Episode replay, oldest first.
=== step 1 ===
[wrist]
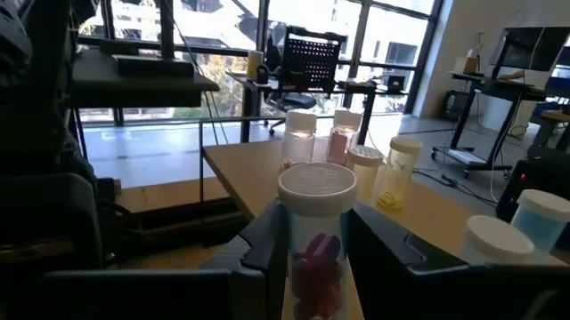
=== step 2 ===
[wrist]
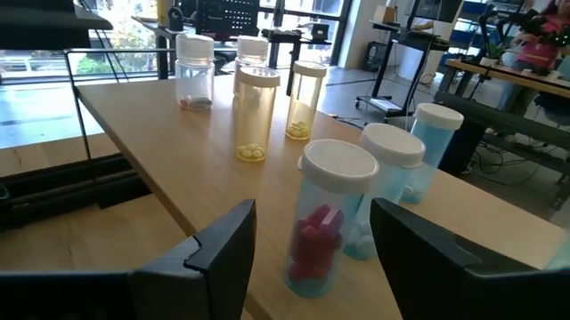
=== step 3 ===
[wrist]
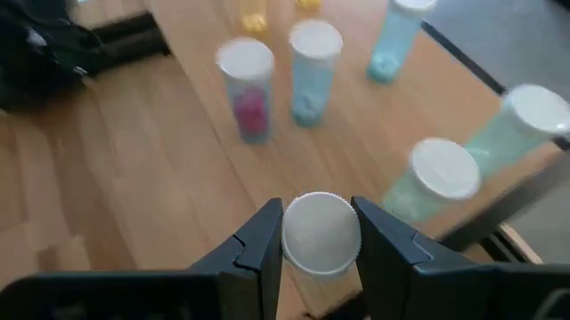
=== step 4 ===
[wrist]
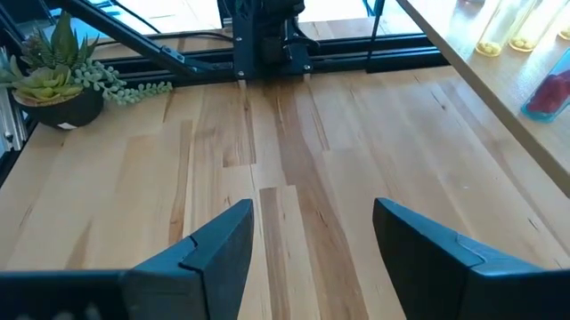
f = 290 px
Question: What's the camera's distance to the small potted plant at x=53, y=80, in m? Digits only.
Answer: 0.36

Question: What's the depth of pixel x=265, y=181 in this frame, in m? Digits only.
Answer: 0.36

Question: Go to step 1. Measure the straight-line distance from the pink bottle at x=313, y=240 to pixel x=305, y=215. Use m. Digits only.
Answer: 0.01

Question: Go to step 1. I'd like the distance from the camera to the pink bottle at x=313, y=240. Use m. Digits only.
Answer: 0.09

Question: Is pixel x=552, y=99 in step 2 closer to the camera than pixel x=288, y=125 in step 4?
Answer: no

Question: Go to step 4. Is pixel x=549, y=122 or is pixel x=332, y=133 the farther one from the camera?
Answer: pixel x=332, y=133

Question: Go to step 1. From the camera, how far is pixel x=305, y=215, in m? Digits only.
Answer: 0.09

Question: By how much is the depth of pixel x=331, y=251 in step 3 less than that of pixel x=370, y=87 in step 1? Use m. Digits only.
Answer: 2.44

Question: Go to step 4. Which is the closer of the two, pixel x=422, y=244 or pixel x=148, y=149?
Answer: pixel x=422, y=244

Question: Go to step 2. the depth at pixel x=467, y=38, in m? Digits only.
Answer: 3.90

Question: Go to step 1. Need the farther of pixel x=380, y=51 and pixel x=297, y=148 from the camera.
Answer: pixel x=380, y=51

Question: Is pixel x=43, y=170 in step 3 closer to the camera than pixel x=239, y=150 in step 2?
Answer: no

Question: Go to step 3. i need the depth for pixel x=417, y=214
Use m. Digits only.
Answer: 0.14

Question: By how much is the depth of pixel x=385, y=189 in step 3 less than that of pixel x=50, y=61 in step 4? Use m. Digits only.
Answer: 0.20

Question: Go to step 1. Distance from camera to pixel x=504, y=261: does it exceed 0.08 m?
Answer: yes

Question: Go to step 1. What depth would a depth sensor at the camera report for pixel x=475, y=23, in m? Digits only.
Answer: 4.42

